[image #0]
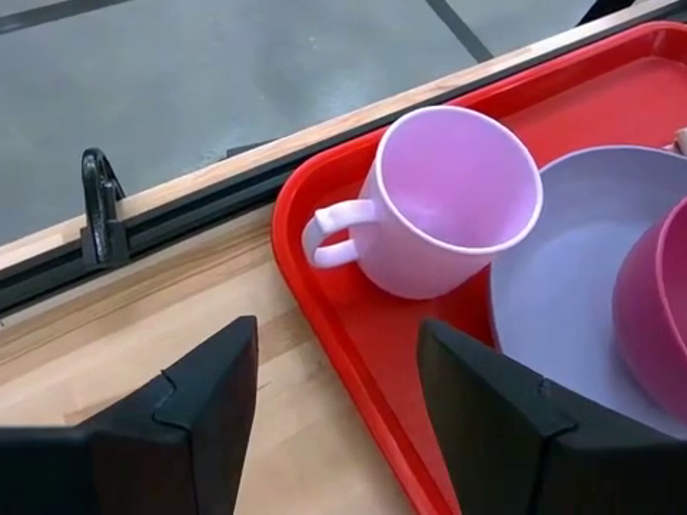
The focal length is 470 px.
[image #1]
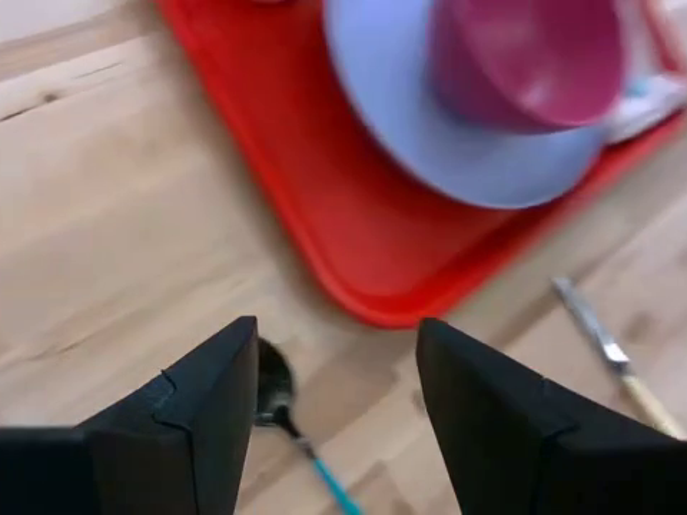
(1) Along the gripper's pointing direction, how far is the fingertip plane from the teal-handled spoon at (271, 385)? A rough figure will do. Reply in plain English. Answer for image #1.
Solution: Around 14 centimeters forward.
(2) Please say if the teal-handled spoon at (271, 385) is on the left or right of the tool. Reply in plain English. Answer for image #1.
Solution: Left, judging by the image.
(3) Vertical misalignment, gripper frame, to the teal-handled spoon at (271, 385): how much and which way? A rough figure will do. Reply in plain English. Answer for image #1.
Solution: Go 11 centimeters down.
